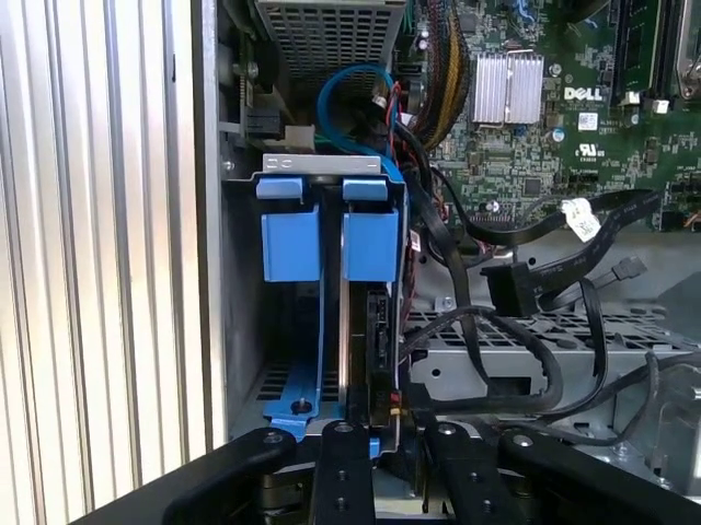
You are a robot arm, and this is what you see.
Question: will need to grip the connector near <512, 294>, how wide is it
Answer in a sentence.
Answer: The connector near <512, 294> is approximately 1.1 centimetres in width.

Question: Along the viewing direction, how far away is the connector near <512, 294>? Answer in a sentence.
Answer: From the viewpoint of this photo, the connector near <512, 294> is 11.5 centimetres away.

